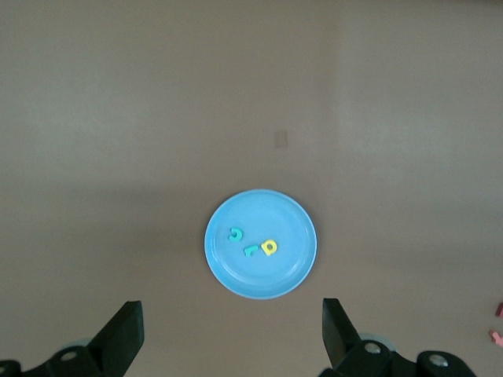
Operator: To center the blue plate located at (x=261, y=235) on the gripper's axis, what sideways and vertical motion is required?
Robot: 0.023 m to the right; 0.051 m down
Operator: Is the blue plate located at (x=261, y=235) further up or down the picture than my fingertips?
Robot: up
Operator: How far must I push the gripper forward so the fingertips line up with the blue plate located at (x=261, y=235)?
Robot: approx. 0.391 m
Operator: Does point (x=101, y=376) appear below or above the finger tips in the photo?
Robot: below
